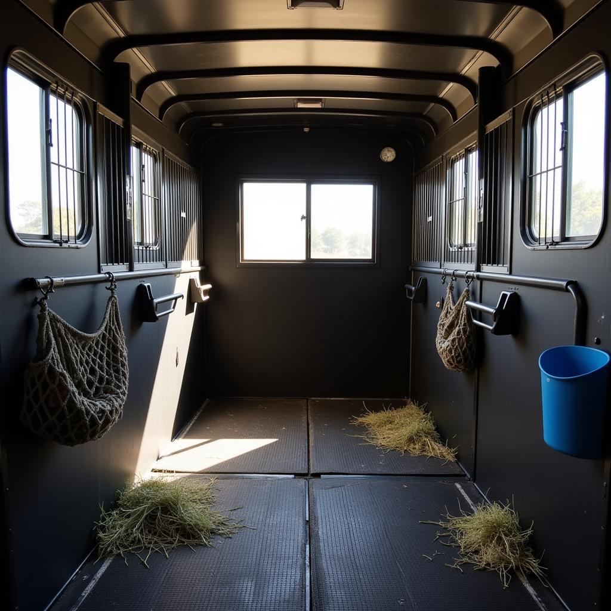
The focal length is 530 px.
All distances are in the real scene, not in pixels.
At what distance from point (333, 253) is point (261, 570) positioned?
3.20 meters

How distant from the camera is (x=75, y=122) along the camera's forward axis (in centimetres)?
245

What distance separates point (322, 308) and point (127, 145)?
97.9 inches

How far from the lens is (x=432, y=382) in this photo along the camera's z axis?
4.15 metres

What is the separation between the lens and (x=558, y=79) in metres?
2.21

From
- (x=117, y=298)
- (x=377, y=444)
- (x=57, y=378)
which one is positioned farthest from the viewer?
(x=377, y=444)

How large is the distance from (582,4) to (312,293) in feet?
10.7

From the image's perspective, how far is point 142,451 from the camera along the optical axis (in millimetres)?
3152

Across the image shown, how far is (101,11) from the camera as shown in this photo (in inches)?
95.0

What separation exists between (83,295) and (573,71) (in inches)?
87.6

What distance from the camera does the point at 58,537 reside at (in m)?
2.07

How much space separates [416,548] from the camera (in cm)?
244

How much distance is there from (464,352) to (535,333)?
70cm

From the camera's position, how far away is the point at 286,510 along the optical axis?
2787mm

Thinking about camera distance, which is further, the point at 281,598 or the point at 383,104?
the point at 383,104

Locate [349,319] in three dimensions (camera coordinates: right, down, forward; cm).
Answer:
(41, 13, 499)

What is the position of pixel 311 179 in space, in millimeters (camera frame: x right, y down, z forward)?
(52, -1153, 4906)

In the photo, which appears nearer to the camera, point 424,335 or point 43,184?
point 43,184

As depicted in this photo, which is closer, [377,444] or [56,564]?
[56,564]

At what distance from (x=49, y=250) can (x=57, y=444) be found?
75cm

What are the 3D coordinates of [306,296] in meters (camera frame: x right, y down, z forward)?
(0.01, -0.09, 4.98)

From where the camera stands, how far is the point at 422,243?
460 centimetres

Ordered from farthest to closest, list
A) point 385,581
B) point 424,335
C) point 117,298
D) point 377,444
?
1. point 424,335
2. point 377,444
3. point 117,298
4. point 385,581
